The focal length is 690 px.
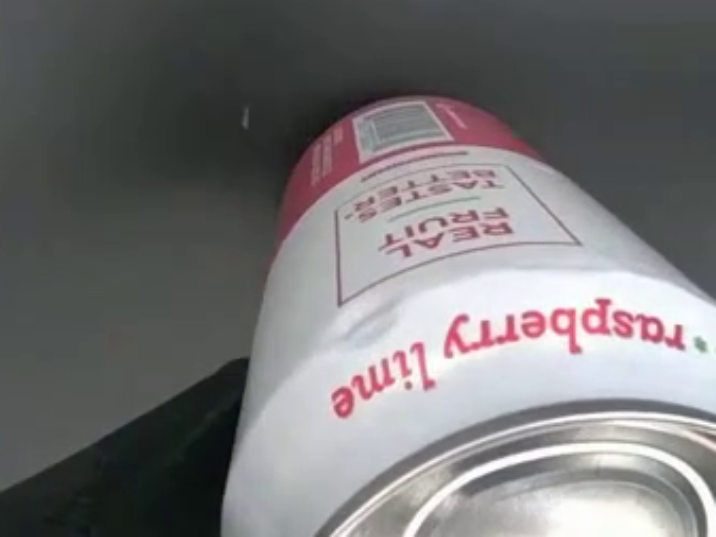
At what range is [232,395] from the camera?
9.4cm

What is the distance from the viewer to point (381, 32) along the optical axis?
17.0cm

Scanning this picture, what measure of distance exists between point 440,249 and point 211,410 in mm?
36

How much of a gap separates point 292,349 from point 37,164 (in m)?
0.124

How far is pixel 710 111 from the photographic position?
0.193 metres

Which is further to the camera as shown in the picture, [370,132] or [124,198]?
[124,198]

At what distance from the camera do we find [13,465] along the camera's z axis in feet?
0.677

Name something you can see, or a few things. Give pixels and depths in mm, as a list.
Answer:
- held red-pink can (517, 393): 59 mm

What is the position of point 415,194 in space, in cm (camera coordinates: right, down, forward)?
(0.8, -1.0, 9.5)

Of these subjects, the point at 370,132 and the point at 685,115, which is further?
the point at 685,115

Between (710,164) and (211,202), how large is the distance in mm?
146

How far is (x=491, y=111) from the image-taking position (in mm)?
183

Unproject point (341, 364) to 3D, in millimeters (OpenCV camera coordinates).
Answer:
(-2, 9, 67)

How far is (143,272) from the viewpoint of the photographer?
7.39 inches

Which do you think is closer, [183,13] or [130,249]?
[183,13]

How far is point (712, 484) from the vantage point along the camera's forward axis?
0.065 m

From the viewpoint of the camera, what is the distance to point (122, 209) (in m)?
0.179

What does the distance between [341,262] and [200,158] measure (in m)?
0.102
